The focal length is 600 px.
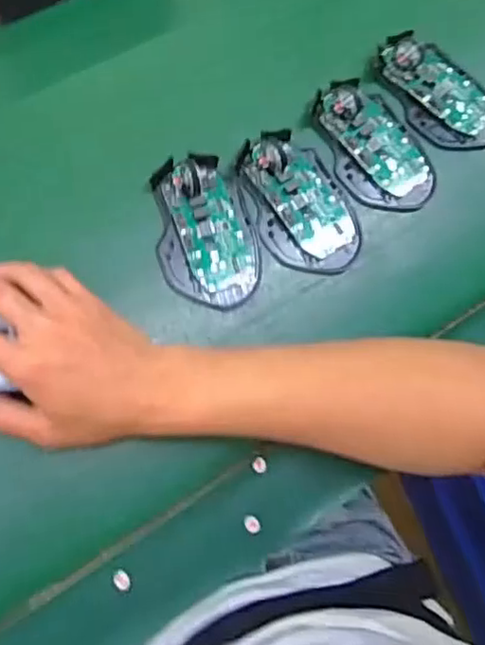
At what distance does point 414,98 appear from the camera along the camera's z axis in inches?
19.67

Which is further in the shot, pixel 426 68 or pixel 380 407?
pixel 426 68

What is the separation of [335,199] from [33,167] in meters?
0.238

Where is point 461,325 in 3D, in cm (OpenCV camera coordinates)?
(15.5, -0.4, 48.3)

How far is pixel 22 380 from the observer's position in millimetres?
364

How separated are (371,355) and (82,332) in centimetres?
17.6

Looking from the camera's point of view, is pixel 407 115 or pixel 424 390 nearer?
pixel 424 390

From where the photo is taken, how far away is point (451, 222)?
487 millimetres

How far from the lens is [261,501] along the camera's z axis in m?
0.431

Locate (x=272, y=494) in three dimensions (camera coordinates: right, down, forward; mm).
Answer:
(15, 103, 432)

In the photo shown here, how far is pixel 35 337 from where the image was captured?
0.364m

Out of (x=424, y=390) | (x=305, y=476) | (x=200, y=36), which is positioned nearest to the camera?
(x=424, y=390)

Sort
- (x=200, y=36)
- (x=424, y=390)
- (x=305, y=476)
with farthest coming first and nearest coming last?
(x=200, y=36), (x=305, y=476), (x=424, y=390)

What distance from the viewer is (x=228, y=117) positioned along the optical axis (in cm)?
47.8

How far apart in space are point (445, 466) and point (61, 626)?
0.243m

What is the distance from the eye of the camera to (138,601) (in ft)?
1.336

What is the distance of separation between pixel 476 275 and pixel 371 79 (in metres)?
0.176

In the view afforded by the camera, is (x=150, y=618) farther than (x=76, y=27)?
No

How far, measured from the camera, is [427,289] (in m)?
0.477

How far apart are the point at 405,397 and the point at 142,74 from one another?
12.01 inches

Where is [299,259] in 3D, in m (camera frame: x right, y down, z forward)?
(0.041, -0.049, 0.463)

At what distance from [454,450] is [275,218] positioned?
0.624ft

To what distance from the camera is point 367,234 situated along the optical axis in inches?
18.75
